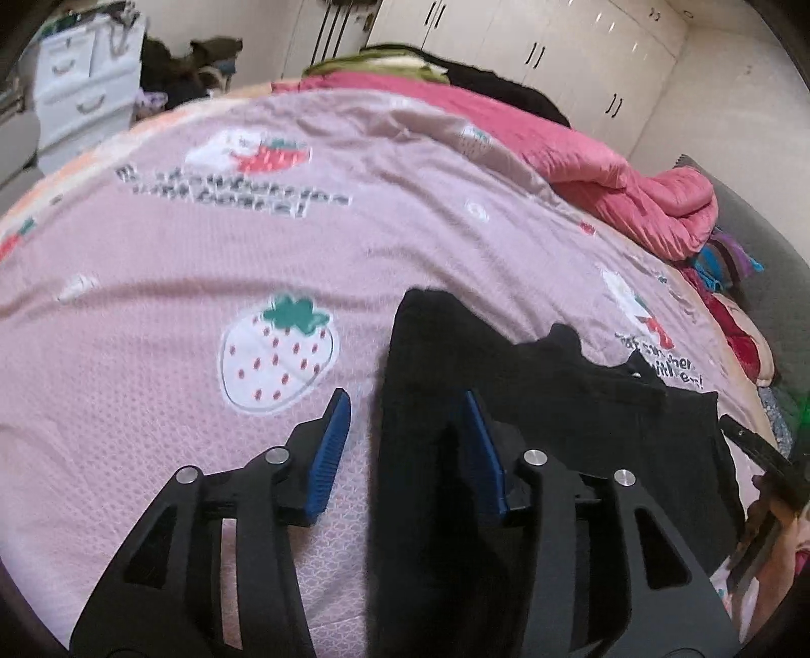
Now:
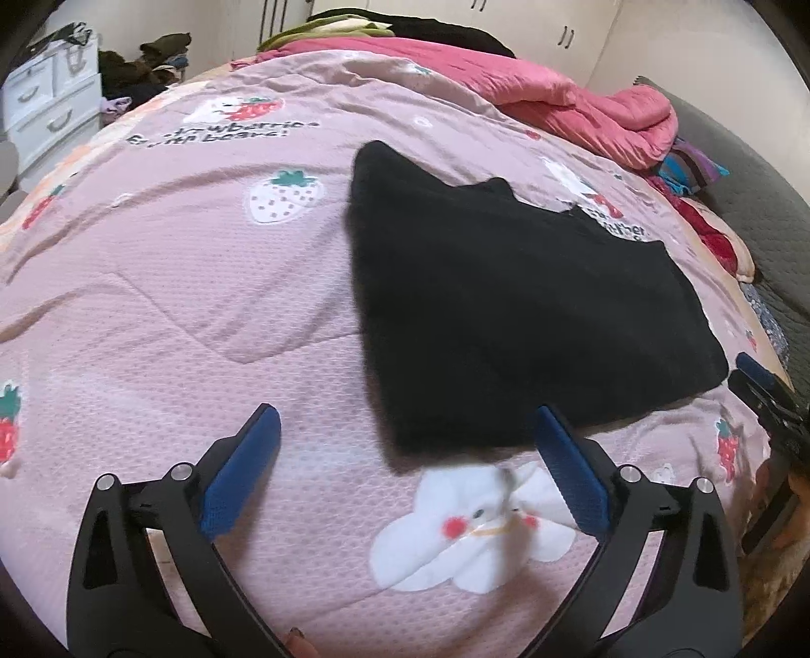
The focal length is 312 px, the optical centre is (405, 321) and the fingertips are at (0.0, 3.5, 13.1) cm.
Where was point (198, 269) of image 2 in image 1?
[150, 475]
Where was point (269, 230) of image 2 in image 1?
[249, 426]
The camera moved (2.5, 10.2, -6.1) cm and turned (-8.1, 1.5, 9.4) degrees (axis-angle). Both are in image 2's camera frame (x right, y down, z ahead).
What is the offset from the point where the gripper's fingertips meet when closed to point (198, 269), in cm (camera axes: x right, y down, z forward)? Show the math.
Same point in image 1: (150, 475)
Lens distortion: too large to triangulate
Depth ≈ 15.5 cm
Right of the camera ≈ -12.3 cm
Down from the camera ≈ -3.1 cm
Offset = (right, down, depth) - fingertips = (-12.3, -3.1, 15.5) - (0.0, 3.5, 13.1) = (-12.3, -6.6, 2.4) cm
Between the fingers? no
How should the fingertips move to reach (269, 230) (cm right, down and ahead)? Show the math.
Same point in image 1: (249, 426)
Lens distortion: too large to triangulate
Depth ≈ 18.7 cm
Right of the camera ≈ -9.0 cm
Down from the camera ≈ -6.1 cm
Offset = (right, down, depth) - fingertips = (-9.0, -6.1, 18.7) - (0.0, 3.5, 13.1) = (-9.0, -9.6, 5.6) cm
Between the fingers? no
